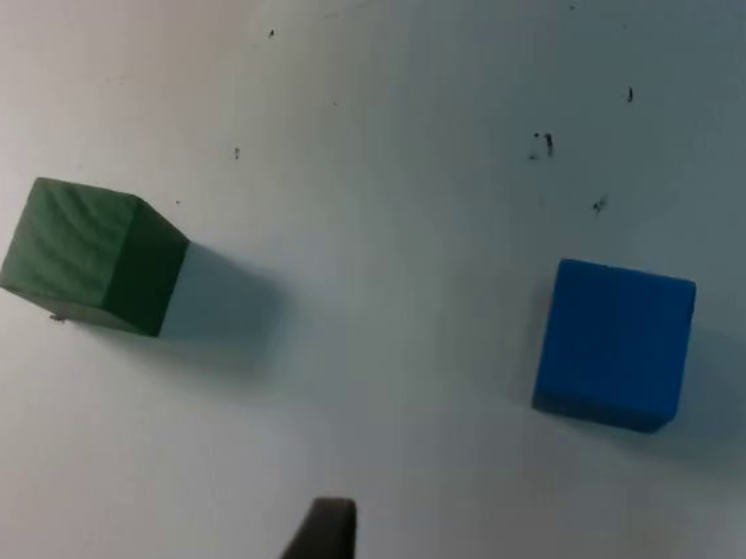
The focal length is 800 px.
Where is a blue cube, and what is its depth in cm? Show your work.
Pixel: (615, 343)
Opposite edges: (545, 334), (684, 360)
Apparent size = sqrt((684 - 545)^2 + (360 - 334)^2) = 141 px
Actual size ≈ 4.8 cm
Distance = focal length * actual size / apparent size = 800 * 4.8 / 141 = 27.2 cm
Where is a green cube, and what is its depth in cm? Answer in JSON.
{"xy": [89, 256], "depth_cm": 32.8}
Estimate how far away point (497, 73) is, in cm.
37.8
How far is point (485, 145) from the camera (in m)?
0.370
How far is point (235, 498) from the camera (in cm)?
34.6
